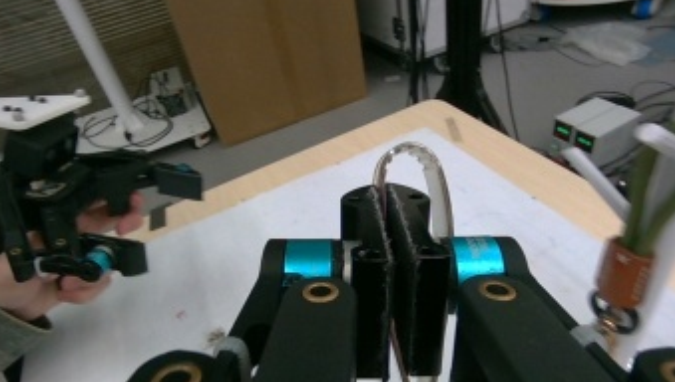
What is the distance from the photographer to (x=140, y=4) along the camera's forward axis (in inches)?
80.56

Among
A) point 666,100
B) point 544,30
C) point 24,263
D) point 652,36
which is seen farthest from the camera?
point 544,30

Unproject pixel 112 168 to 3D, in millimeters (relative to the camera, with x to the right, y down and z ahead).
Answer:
(-176, -18, 337)

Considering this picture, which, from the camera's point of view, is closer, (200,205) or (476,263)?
(476,263)

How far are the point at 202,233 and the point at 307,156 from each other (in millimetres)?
194

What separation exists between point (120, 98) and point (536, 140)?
1.733m

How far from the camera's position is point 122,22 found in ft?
6.729

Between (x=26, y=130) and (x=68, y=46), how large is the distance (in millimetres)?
2206

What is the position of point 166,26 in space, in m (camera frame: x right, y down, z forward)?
(-0.843, -0.807, 2.145)

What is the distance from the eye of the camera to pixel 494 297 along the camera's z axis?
6.8 cm

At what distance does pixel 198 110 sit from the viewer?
2091 mm

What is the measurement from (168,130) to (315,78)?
0.718m

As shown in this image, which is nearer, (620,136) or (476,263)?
(476,263)

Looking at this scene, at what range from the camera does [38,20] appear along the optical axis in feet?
6.530

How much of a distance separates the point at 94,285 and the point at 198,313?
0.096 m

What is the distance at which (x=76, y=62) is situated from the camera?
2.146 m

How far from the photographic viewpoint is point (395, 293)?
0.087 meters

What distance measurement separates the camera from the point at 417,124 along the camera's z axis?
0.632 m

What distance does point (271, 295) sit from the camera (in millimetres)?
78

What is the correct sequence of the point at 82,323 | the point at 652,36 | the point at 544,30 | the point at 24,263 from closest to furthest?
the point at 24,263 → the point at 82,323 → the point at 652,36 → the point at 544,30

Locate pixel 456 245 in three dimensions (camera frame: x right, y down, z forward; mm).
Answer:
(24, 11, 85)

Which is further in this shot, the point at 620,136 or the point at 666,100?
the point at 666,100

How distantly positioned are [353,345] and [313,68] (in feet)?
6.350
